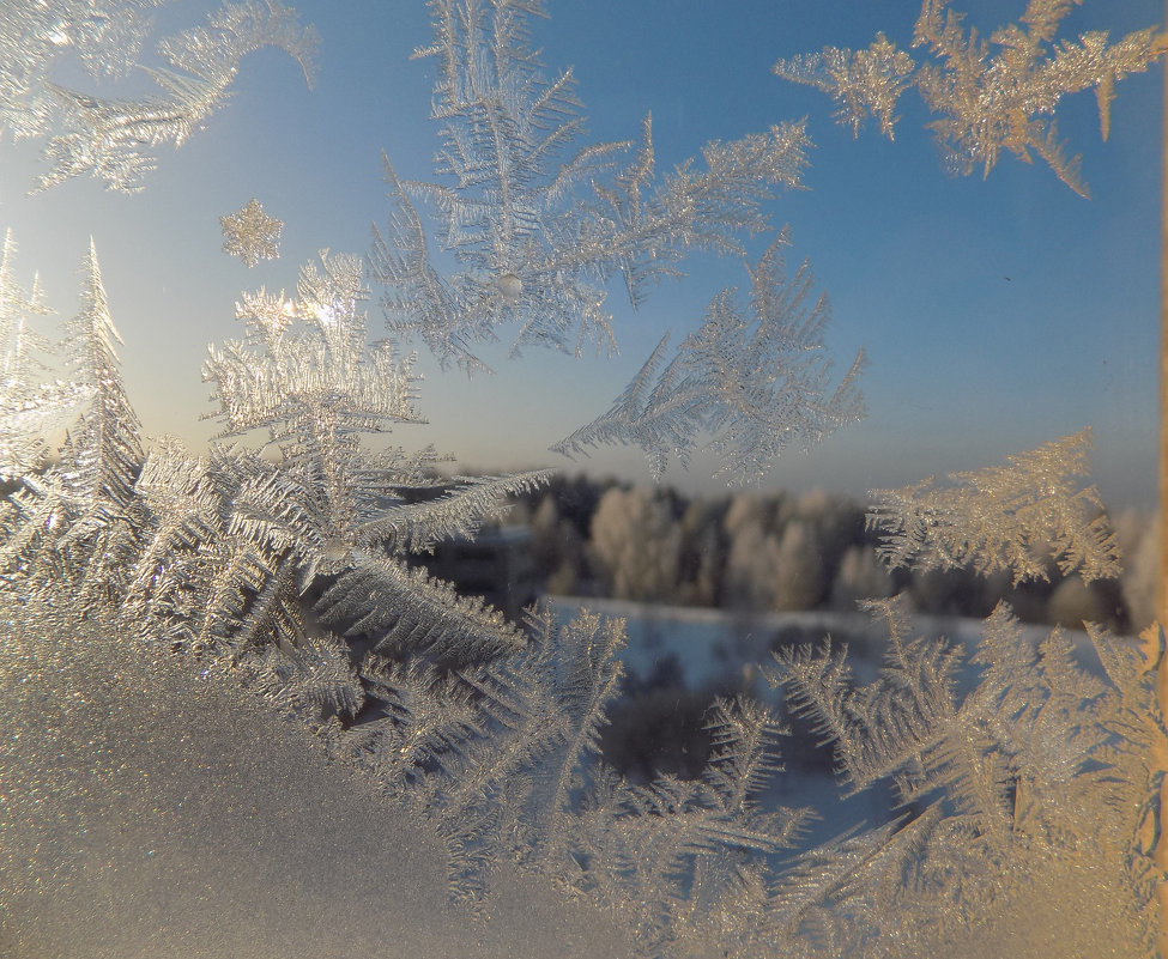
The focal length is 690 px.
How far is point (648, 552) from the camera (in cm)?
9.3
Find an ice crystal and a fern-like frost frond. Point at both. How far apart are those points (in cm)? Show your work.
Ice crystal: pixel (737, 382), depth ~ 9.2 cm
Fern-like frost frond: pixel (1002, 519), depth ~ 9.0 cm
Gap in the image plane ~ 3.9 cm
Depth gap = 9.2 - 9.0 = 0.2 cm
Distance = sqrt(gap in the image plane**2 + depth gap**2) = sqrt(3.9**2 + 0.2**2) = 3.9 cm
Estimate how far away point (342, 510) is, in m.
0.09
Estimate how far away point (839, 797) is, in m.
0.09
